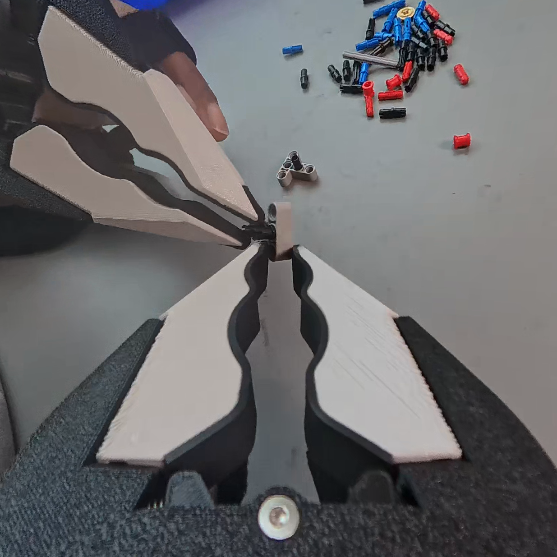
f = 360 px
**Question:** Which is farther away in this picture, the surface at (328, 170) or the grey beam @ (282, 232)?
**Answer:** Of the surface at (328, 170) and the grey beam @ (282, 232), the camera is farther from the surface at (328, 170).

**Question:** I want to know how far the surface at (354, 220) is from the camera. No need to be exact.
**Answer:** The depth of the surface at (354, 220) is 0.21 m.

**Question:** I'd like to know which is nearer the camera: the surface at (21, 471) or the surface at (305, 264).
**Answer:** Of the two, the surface at (21, 471) and the surface at (305, 264), the one nearest the camera is the surface at (21, 471).

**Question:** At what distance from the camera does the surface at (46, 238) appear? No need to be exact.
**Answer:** The distance from the camera to the surface at (46, 238) is 0.29 m.

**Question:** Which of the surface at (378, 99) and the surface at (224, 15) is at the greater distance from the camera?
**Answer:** For the surface at (378, 99) versus the surface at (224, 15), the deeper object is the surface at (224, 15).

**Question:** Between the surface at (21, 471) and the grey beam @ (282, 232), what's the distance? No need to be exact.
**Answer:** The distance separating the surface at (21, 471) and the grey beam @ (282, 232) is roughly 0.10 m.

